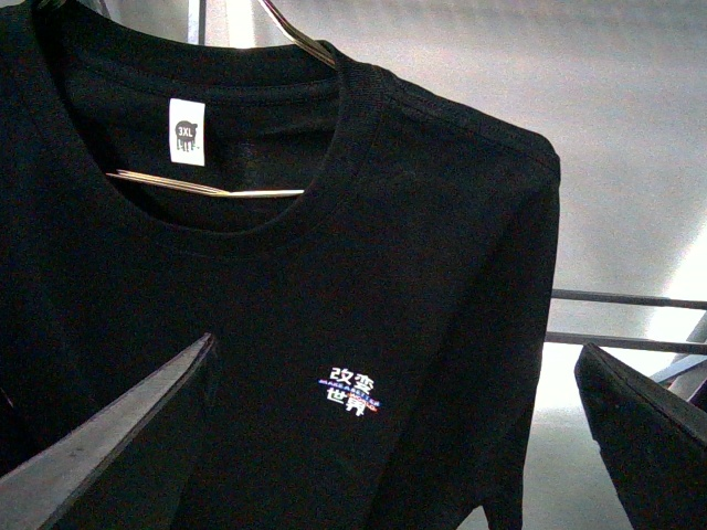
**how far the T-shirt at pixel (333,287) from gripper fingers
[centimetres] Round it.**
around 17 cm

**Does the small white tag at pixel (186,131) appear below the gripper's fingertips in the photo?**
no

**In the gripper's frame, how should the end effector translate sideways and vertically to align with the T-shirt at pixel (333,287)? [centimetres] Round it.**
left by 2 cm; down by 8 cm

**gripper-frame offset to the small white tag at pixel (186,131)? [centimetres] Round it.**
left by 10 cm; up by 1 cm; forward by 16 cm

